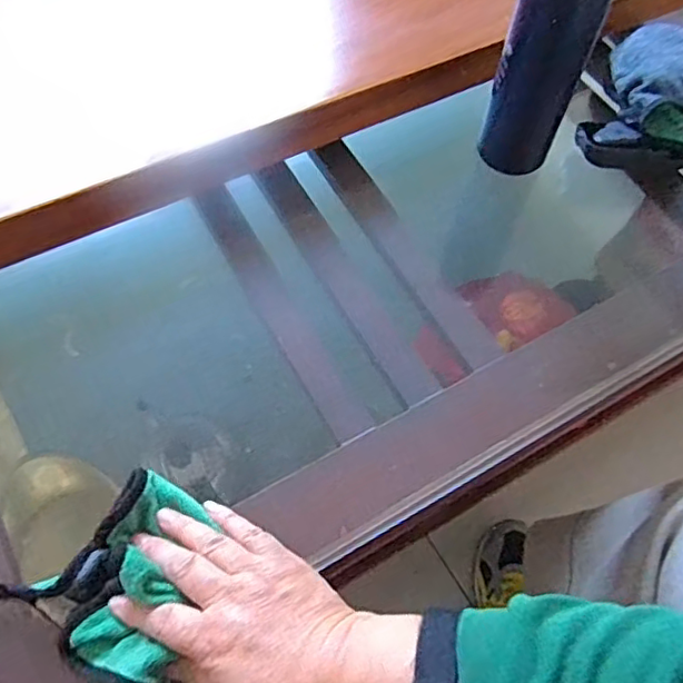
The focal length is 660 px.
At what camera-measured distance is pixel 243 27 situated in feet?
2.06

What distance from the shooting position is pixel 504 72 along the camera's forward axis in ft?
1.66

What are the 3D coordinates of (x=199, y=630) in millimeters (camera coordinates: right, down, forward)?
(-78, 157, 369)

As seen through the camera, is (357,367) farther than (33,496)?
No

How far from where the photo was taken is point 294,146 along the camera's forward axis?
1.967 ft

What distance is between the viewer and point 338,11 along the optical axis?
635 millimetres

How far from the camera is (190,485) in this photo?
2.230ft

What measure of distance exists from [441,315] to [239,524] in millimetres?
225

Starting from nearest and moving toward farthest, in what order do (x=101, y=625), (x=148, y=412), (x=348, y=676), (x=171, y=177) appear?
1. (x=348, y=676)
2. (x=101, y=625)
3. (x=171, y=177)
4. (x=148, y=412)

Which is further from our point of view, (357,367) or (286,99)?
(286,99)

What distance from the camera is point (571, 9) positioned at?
0.44 metres

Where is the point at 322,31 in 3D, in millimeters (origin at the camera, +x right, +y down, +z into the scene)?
(-19, -303, 629)

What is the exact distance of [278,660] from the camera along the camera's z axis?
0.36 metres

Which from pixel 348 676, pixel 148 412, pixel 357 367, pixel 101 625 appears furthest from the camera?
pixel 148 412

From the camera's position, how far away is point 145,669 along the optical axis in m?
0.37

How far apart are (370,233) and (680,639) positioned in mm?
380

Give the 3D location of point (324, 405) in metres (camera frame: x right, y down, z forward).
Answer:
(-0.013, 0.046, 0.487)

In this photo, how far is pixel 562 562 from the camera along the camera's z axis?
2.145 feet

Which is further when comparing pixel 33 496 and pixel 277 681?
pixel 33 496

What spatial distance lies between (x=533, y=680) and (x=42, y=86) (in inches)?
22.75

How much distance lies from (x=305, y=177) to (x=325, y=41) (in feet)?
0.48

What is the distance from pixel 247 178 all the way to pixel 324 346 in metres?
0.18

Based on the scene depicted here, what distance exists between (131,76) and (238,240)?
19.4cm
